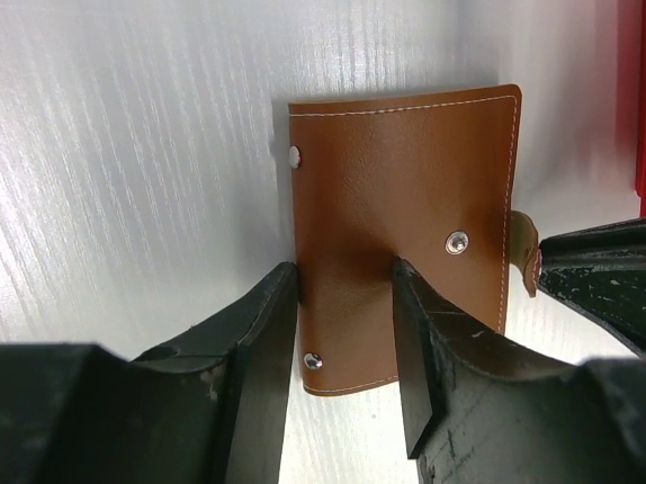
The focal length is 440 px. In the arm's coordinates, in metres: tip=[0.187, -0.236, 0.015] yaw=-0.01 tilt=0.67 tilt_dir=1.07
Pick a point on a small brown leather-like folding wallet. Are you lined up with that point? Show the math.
Small brown leather-like folding wallet: at (405, 177)
Spot straight below the gripper: (342, 271)
Offset right in the image ~ 0.018 m
Offset up in the image ~ 0.033 m
Image right, in the arm's axes = (cos(yaw), sin(yaw)) = (cos(-0.01), sin(-0.01)) = (1.000, -0.010)
Image up, in the arm's axes = (-sin(yaw), cos(yaw)) = (0.010, 1.000)
Move = offset right * image right + offset up * image up = 0.018 * (1.000, -0.010) + 0.033 * (0.010, 1.000) = (0.018, 0.033) m
New position = tip + move = (0.187, -0.236) + (0.018, 0.033) = (0.205, -0.203) m
Length of the move = sqrt(0.018**2 + 0.033**2) = 0.038 m
Lined up (within 0.02 m)? 0.038 >= 0.02, so no
